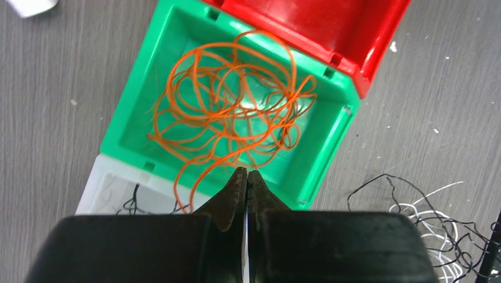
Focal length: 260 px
How close are the fingertips to the green plastic bin seen at (188,25), distance-wise?
Answer:
roughly 12.3 cm
